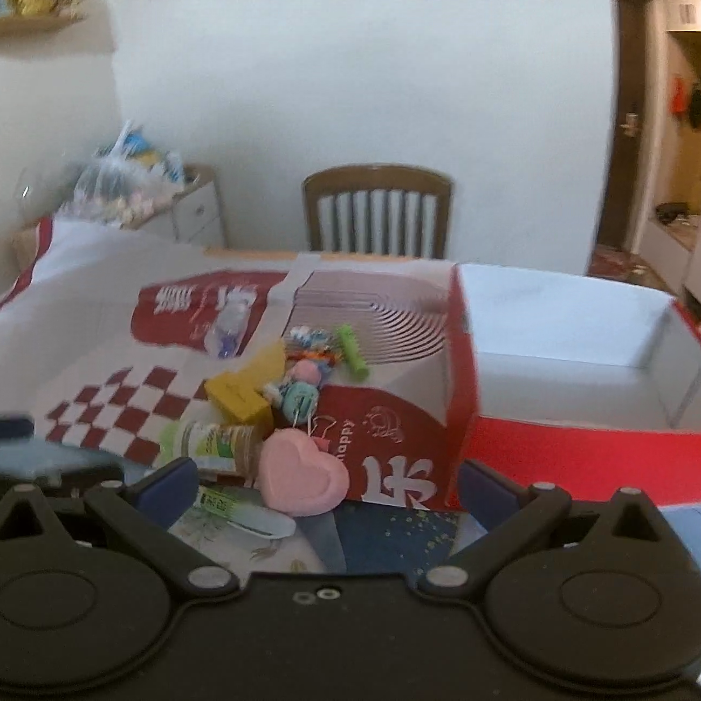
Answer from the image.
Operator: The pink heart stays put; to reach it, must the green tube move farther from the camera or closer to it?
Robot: closer
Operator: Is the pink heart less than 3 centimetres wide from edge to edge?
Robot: no
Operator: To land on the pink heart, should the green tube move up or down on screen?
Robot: down
